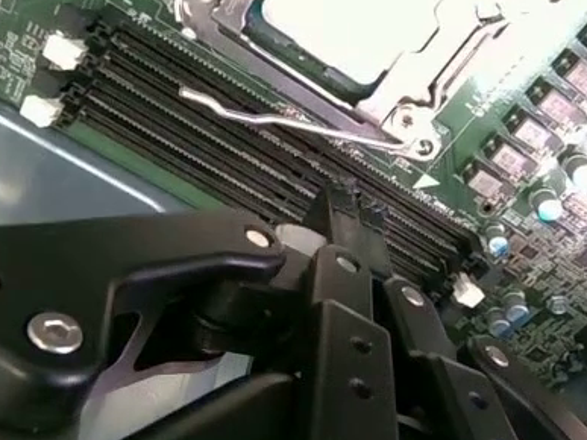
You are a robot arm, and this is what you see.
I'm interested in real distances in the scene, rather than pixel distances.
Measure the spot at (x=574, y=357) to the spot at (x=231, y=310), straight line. 18.0 centimeters.
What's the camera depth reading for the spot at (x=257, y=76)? 18.5 centimeters.
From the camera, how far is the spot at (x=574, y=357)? 23.3 centimeters.
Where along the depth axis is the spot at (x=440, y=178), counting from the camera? 20.0 centimeters.
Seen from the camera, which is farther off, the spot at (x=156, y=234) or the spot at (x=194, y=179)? The spot at (x=194, y=179).
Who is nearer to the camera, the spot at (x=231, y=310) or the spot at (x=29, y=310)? The spot at (x=29, y=310).
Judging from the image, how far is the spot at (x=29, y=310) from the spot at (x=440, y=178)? 15.3 centimeters.
